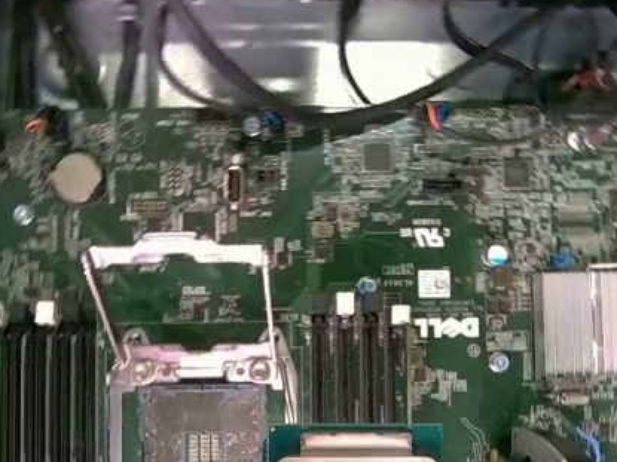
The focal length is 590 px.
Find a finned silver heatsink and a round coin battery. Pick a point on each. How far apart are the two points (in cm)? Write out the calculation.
Finned silver heatsink: at (598, 321), depth ≈ 23.3 cm
Round coin battery: at (76, 176), depth ≈ 23.8 cm
Offset across the image ≈ 21.7 cm
Depth offset = 23.8 − 23.3 = 0.5 cm
Total distance = √(offset across the image² + depth offset²) = √(21.7² + 0.5²) = 21.7 cm
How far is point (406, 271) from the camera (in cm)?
24.3
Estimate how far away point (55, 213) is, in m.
0.242
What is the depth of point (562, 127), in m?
0.247
